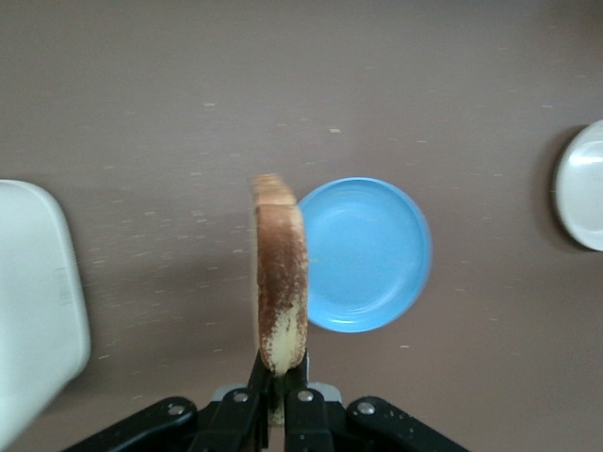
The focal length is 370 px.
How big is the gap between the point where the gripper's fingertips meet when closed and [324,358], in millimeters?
346

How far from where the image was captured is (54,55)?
0.389 meters

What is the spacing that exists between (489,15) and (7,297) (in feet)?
2.059

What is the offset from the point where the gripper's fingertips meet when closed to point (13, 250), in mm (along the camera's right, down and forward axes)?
(-229, -45, 133)

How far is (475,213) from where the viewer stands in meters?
0.517

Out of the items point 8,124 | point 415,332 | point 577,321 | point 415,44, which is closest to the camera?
point 8,124

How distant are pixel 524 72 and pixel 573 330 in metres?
0.405

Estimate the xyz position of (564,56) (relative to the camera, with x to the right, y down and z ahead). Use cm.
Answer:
(37.5, -25.0, 52.2)

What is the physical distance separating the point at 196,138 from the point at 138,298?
202mm

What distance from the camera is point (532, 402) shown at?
1.874 ft

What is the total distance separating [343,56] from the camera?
1.496 feet

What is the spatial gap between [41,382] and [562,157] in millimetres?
681

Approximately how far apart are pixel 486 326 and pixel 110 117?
1.882 ft

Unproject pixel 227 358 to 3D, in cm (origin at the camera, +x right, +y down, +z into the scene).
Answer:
(-9.8, 16.3, 46.2)

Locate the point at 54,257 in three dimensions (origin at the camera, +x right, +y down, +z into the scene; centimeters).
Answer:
(-25.1, 2.8, 36.2)

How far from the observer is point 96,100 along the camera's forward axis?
1.318ft

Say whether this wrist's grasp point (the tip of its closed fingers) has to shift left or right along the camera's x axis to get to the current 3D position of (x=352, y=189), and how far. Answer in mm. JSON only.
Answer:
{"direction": "right", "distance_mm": 71}

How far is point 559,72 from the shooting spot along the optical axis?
20.59 inches

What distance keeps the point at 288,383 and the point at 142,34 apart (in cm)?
42.7

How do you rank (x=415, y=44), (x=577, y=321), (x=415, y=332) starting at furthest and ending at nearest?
(x=577, y=321) → (x=415, y=332) → (x=415, y=44)

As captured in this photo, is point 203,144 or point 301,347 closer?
point 301,347

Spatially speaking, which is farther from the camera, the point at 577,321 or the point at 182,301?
the point at 577,321

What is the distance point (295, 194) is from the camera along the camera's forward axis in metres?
0.460

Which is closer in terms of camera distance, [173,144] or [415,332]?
[173,144]

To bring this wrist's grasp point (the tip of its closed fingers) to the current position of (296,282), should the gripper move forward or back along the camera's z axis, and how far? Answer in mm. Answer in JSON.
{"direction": "back", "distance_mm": 35}

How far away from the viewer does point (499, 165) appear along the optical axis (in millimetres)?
518

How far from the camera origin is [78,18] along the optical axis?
0.391 metres
